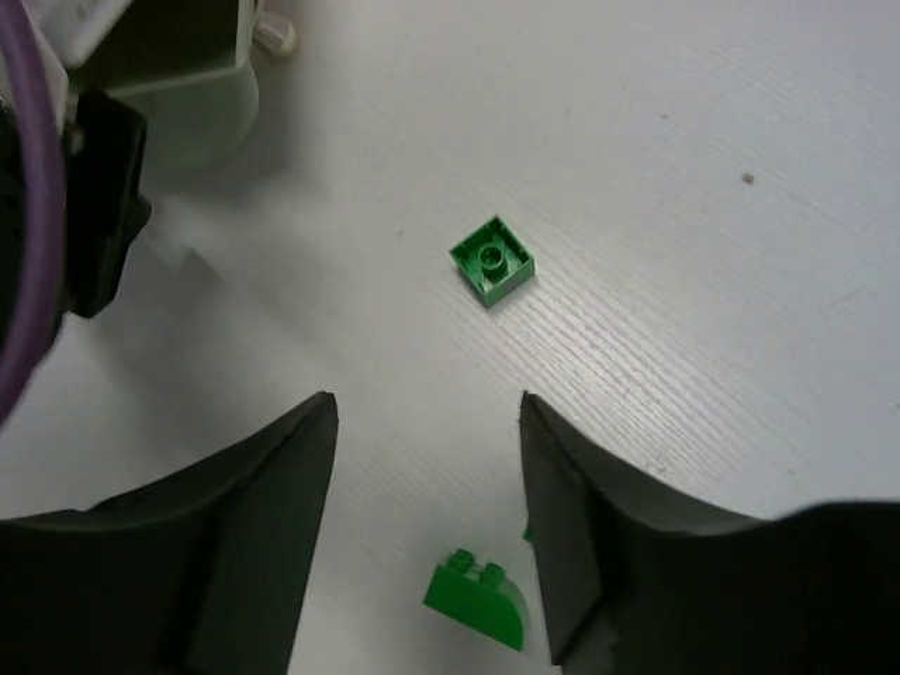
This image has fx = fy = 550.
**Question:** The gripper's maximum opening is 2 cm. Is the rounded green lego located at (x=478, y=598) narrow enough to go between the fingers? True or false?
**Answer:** False.

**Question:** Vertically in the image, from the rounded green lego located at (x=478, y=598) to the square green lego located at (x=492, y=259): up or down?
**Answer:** Up.

